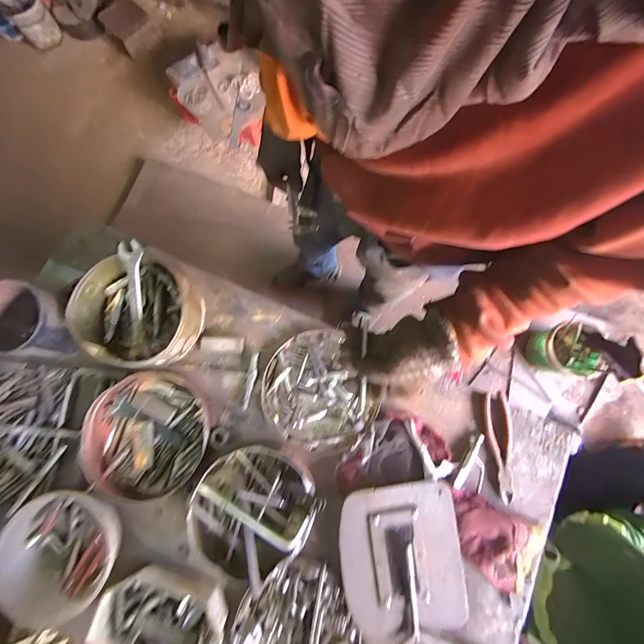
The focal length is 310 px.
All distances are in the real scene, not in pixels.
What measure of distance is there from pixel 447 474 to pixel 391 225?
0.41 m

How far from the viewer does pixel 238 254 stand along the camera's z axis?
1.26m

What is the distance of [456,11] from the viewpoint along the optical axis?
11.7 centimetres

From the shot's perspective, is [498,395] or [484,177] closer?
[484,177]

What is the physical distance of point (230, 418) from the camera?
1.785ft

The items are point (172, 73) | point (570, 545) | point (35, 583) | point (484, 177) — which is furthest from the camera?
point (172, 73)

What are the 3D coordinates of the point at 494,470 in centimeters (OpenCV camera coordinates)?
(28.3, 24.4, 51.2)

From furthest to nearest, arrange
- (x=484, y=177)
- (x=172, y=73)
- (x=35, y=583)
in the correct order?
1. (x=172, y=73)
2. (x=35, y=583)
3. (x=484, y=177)

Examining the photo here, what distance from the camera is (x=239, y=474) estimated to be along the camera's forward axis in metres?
0.52

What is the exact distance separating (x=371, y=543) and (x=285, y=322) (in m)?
0.38

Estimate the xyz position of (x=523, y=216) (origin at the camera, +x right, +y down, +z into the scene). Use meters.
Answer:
(0.148, -0.078, 0.229)

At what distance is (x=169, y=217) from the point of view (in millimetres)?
1279

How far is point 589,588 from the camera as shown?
0.64m

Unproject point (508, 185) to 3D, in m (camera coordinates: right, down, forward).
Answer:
(0.134, -0.098, 0.223)

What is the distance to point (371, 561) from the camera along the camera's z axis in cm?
47.0

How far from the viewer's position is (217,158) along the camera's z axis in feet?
4.71

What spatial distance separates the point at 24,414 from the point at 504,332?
2.448ft

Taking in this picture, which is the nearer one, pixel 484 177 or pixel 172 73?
pixel 484 177

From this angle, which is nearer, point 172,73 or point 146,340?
point 146,340

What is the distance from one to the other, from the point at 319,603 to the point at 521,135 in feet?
2.02

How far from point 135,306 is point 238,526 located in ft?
1.31

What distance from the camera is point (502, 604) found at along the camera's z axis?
0.47 meters

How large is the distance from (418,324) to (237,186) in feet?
4.14
